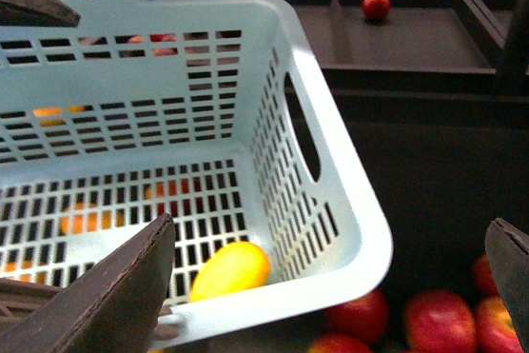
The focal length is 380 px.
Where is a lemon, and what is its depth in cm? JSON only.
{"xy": [240, 266], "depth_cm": 32.7}
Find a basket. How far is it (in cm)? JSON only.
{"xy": [189, 119], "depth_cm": 42.3}
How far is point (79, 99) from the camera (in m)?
0.37
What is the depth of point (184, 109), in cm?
41.3
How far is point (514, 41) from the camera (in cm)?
75.8
